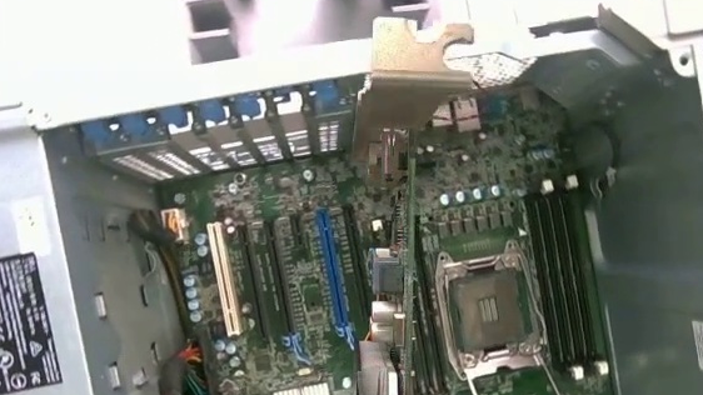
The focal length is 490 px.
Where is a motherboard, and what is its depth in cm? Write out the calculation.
Position in the image: (300, 254)
Opposite edges: (209, 331), (593, 279)
Span in the image = √((593 − 209)² + (331 − 279)²) = 388 px
Actual span ≈ 30.7 cm
Distance = focal length × actual span ÷ span in the image = 490 × 30.7 ÷ 388 = 38.8 cm
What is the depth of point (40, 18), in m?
0.387
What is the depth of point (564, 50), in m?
0.256
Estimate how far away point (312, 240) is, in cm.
38.4
